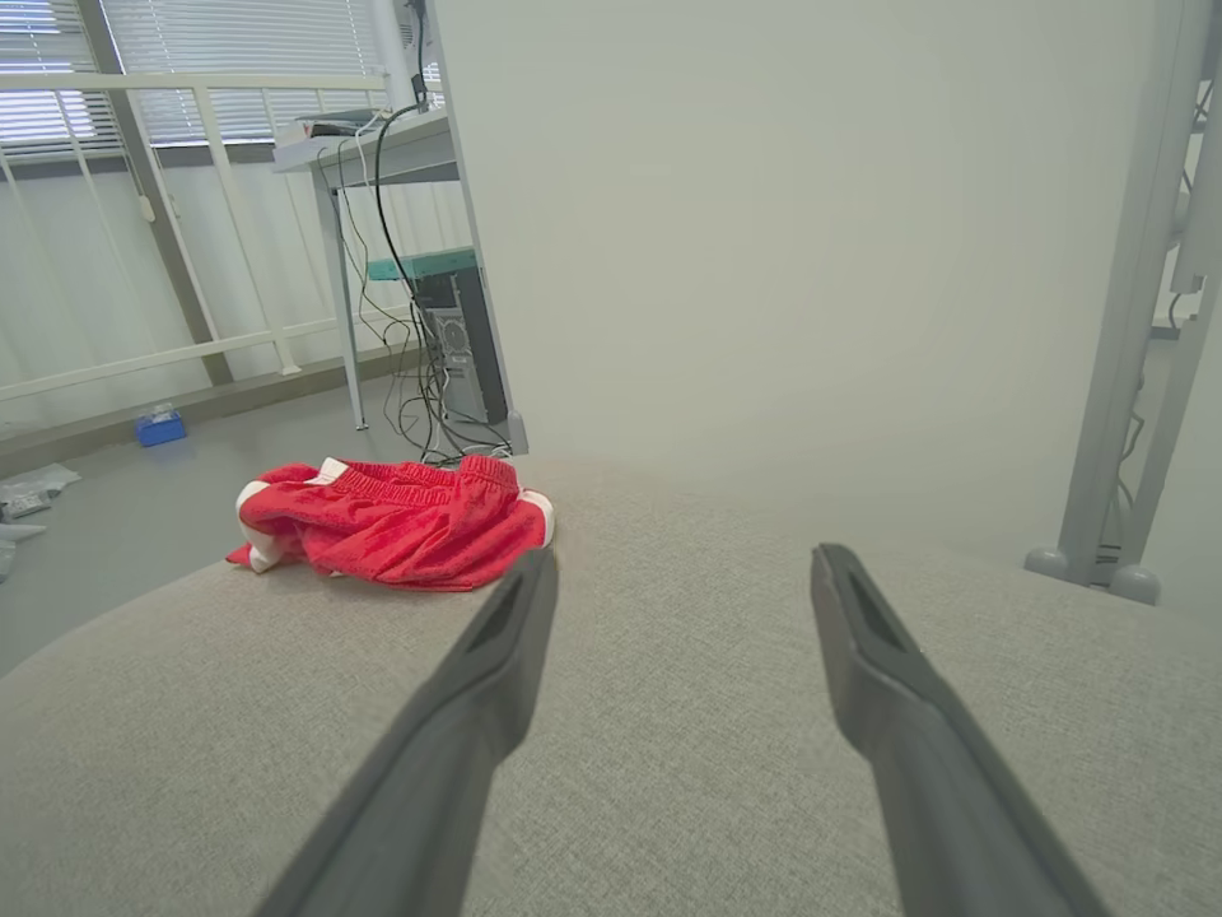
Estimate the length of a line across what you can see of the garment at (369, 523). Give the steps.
Physical size ~ 20.0 cm
Opposite edges: (239, 523), (555, 523)
Size in pixels = 555 - 239 = 316 px
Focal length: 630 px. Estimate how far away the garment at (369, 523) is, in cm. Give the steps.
Distance from the camera = focal length * physical size / size in pixels = 630 * 20.0 / 316 = 39.9 cm
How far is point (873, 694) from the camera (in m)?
0.079
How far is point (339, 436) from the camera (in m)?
1.727
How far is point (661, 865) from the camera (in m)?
0.212
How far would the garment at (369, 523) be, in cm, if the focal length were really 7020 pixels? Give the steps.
Distance from the camera = focal length * physical size / size in pixels = 7020 * 20.0 / 316 = 444.3 cm
